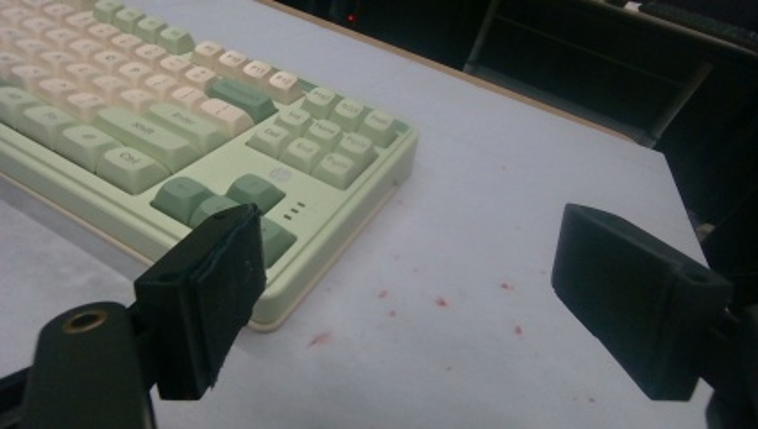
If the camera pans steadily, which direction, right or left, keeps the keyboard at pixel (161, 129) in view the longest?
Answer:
left
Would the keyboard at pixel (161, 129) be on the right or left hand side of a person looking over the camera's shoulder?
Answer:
left
